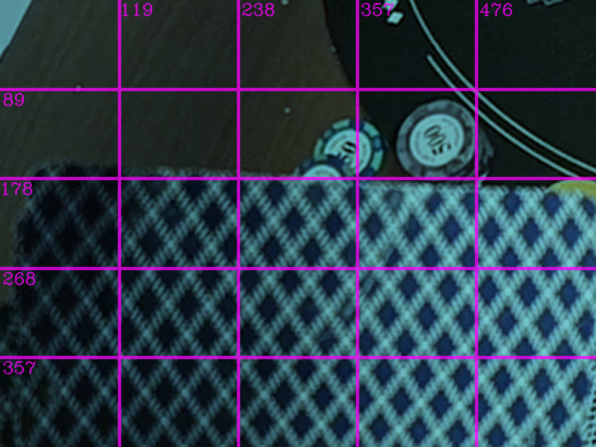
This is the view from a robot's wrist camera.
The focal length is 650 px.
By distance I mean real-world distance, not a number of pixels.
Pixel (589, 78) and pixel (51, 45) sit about 420 mm from each other.
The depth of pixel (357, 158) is 340 mm.
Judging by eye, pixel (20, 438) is 61 mm from the camera.
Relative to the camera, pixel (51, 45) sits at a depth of 509 mm.
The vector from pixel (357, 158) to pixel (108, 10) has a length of 268 mm.
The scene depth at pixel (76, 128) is 461 mm.
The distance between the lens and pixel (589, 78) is 293 mm.
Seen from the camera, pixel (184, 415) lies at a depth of 61 mm.
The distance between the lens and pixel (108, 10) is 484 mm.
